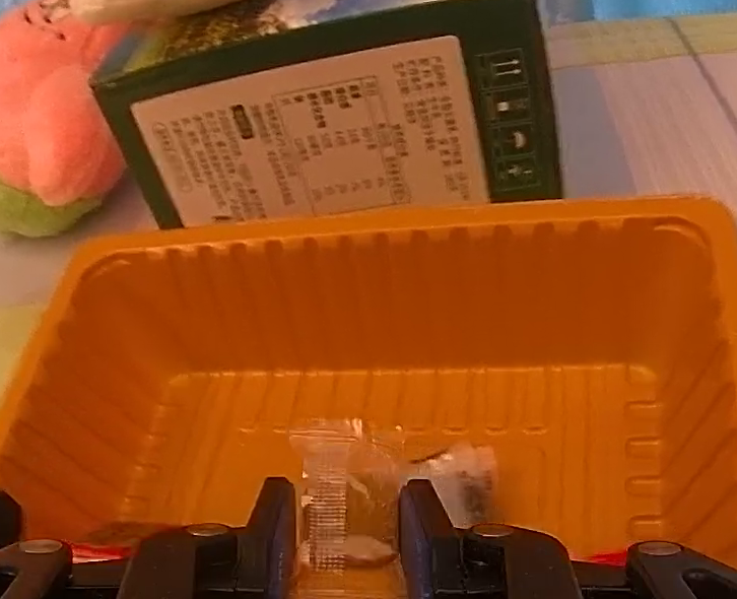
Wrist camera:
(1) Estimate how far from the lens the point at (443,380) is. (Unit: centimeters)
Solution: I'd estimate 31.0 cm.
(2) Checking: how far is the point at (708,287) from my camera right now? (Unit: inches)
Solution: Around 9.2 in.
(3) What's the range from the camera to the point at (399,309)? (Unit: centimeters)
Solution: Its depth is about 29.9 cm.
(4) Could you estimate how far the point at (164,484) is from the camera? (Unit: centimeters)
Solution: Maybe 30.6 cm.
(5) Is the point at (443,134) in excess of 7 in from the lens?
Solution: yep
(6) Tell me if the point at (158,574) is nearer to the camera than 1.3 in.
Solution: nope
